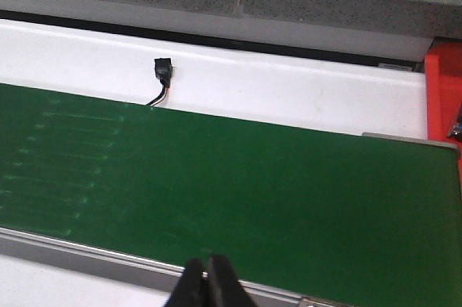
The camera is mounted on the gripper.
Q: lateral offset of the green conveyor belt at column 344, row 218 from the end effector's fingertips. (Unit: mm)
right: 101
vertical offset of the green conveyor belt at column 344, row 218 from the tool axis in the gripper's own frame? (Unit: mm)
down: 60
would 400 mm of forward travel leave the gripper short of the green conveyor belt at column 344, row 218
No.
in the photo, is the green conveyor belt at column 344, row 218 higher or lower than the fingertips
Higher.
